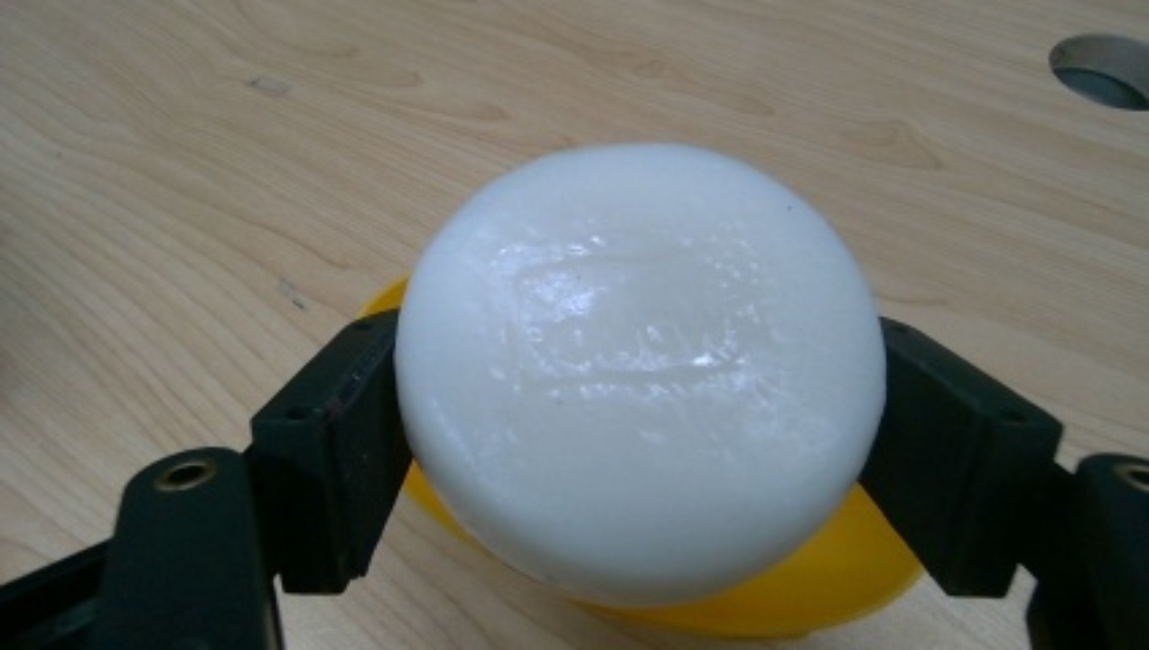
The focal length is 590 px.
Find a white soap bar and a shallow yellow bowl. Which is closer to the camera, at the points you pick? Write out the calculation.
White soap bar: at (640, 356), depth ~ 7.1 cm
Shallow yellow bowl: at (852, 567), depth ~ 10.7 cm
Depths: 7.1 < 10.7
Closer: white soap bar
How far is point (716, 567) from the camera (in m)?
0.066
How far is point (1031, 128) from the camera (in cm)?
23.1
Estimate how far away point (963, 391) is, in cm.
7.2
